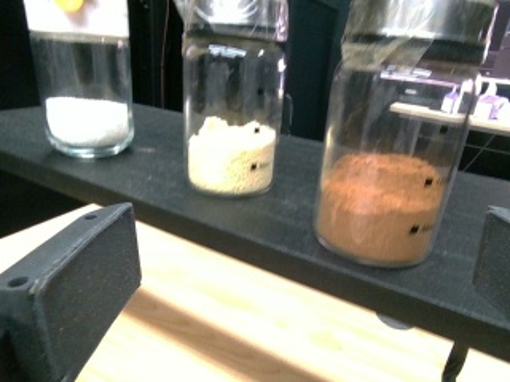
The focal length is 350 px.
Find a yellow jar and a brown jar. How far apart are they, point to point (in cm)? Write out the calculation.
Yellow jar: at (235, 120), depth ≈ 18.8 cm
Brown jar: at (391, 183), depth ≈ 13.6 cm
Difference in the image plane ≈ 7.6 cm
Depth difference = 18.8 − 13.6 = 5.2 cm
Distance = √(difference in the image plane² + depth difference²) = √(7.6² + 5.2²) = 9.2 cm
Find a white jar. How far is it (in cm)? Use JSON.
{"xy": [86, 78], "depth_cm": 22.3}
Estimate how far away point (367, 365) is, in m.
0.363
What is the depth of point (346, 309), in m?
0.439
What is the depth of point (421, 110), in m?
0.125
